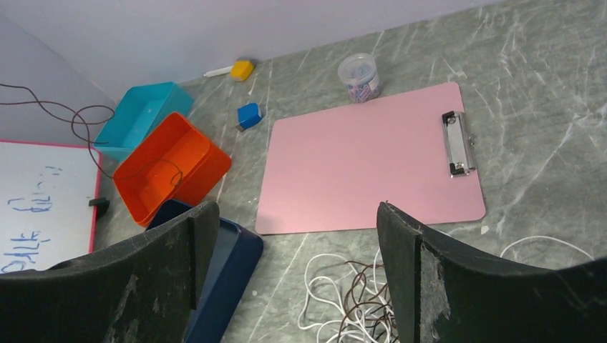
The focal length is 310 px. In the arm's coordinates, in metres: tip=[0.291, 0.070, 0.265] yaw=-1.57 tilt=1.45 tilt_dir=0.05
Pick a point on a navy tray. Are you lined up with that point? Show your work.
Navy tray: at (239, 246)
Where the gripper would land, going straight down: (394, 301)
Offset right in the image ≈ -0.184 m
Offset up in the image ≈ 0.072 m
Image right, in the arm's axes = (cos(yaw), sin(yaw)) = (cos(-1.57), sin(-1.57)) = (0.001, -1.000)
Image up, in the arm's axes = (-sin(yaw), cos(yaw)) = (1.000, 0.001)
Move = offset right × image right + offset up × image up = -0.184 × (0.001, -1.000) + 0.072 × (1.000, 0.001) = (0.072, 0.184) m
Target = tip + move = (0.291, 0.070) + (0.072, 0.184) = (0.363, 0.254) m
Distance to move = √(0.072² + 0.184²) = 0.198 m
Lined up (within 0.02 m)? 0.198 ≥ 0.02, so no
